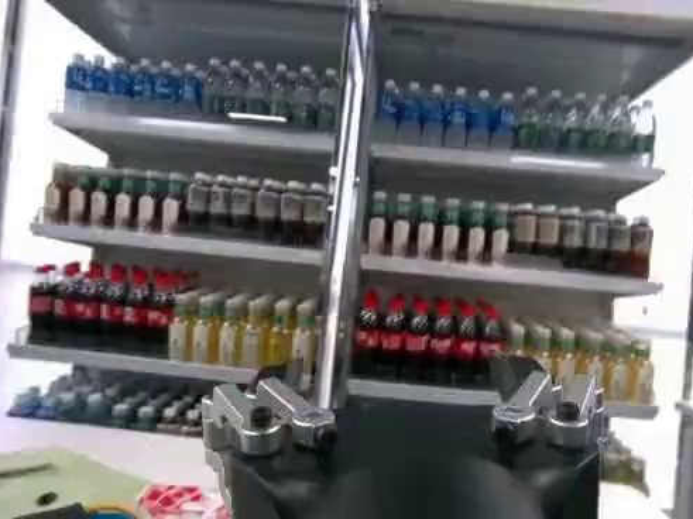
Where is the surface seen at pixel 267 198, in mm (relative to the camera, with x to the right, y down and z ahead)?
(-233, -183, 1431)

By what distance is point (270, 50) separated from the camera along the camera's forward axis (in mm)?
1631

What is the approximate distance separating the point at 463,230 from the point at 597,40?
690mm

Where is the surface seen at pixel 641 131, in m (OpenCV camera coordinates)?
(0.906, -0.393, 1.359)

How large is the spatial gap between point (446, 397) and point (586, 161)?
822mm

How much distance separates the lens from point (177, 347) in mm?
1388

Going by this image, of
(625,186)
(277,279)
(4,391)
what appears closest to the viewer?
(625,186)

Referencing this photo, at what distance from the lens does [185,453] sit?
604mm

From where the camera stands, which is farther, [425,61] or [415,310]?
[425,61]

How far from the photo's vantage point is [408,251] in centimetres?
140.6

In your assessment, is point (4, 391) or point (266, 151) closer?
point (266, 151)

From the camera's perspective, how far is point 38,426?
0.660 meters

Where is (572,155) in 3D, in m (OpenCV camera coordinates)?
(0.697, -0.320, 1.387)

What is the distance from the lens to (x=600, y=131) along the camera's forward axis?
1356mm

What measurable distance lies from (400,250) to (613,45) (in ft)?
2.914

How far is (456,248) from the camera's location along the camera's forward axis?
54.47 inches

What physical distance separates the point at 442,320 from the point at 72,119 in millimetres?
1271

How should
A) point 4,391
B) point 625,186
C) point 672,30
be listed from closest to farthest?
point 672,30 < point 625,186 < point 4,391

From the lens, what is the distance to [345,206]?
1.263 metres

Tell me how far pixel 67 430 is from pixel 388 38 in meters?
1.345

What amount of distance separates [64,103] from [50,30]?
0.876m

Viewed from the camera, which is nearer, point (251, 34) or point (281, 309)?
point (281, 309)

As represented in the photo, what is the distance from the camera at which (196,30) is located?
160.8cm
